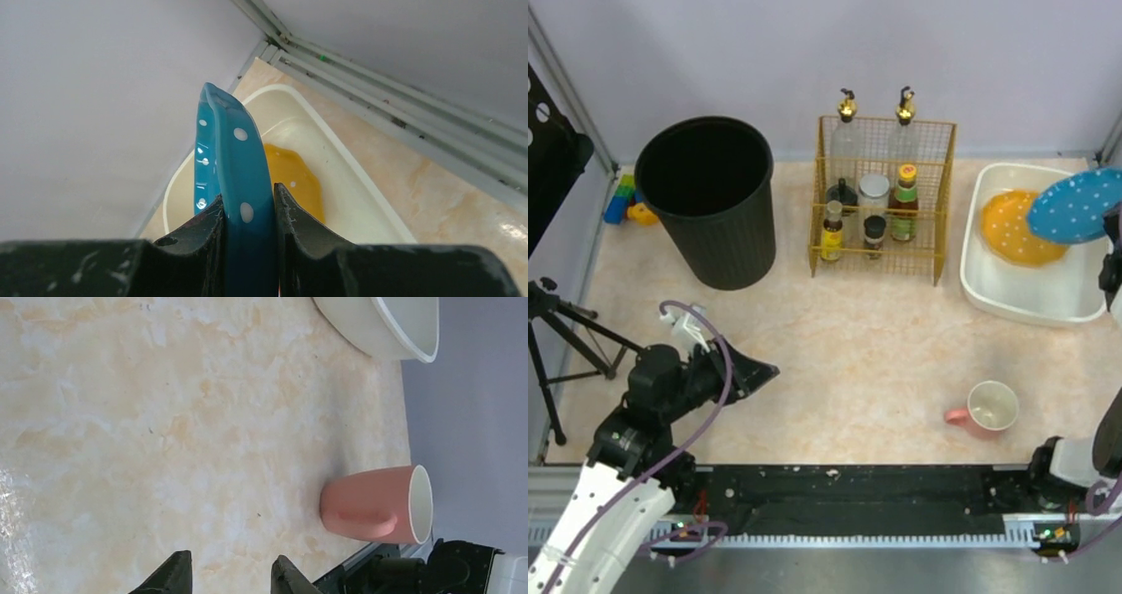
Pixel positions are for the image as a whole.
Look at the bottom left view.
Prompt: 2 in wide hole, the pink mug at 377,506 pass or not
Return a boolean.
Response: False

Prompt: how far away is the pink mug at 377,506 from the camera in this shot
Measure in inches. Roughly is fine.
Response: 17

